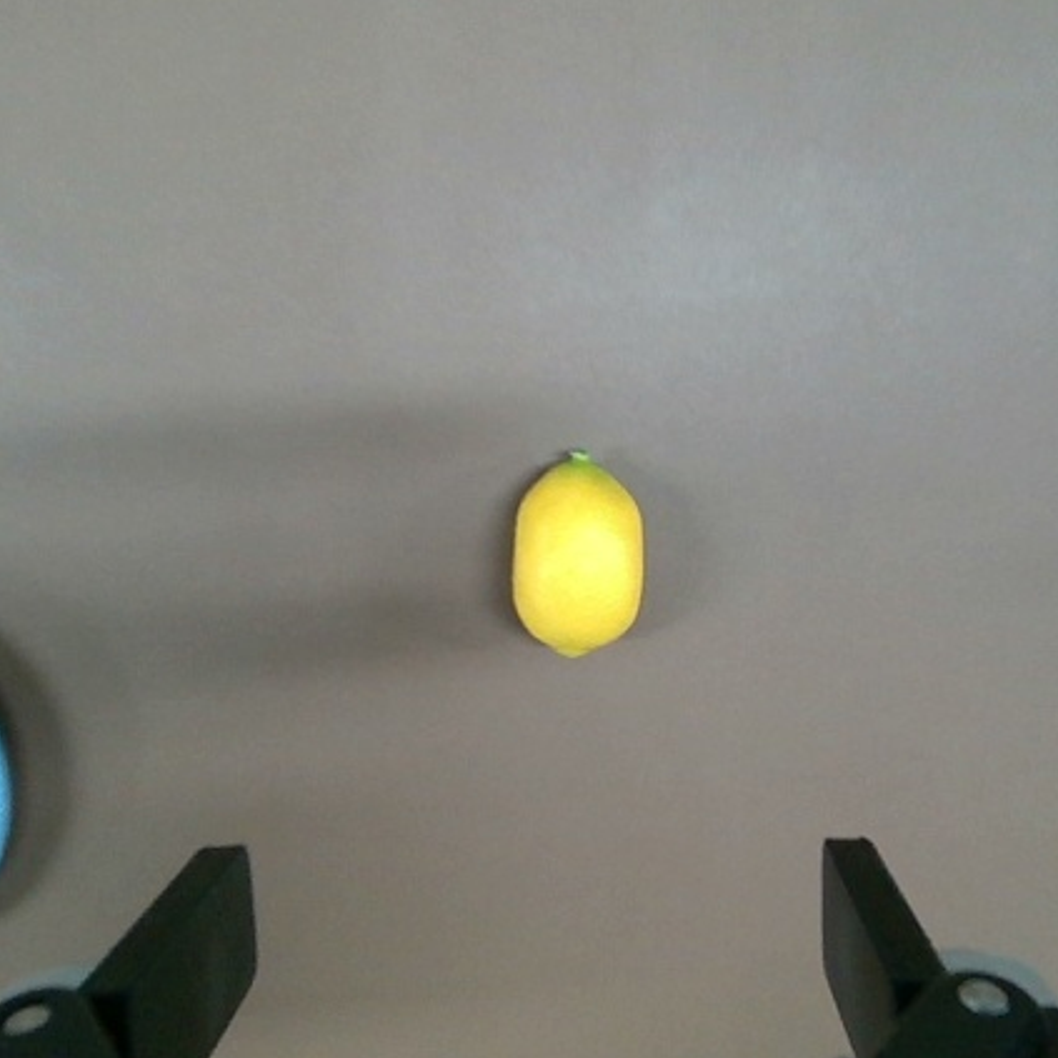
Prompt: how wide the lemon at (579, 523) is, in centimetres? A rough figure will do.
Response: 5

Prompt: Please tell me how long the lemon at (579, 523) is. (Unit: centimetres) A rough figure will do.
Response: 9

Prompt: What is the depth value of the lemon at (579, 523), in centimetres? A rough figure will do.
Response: 41

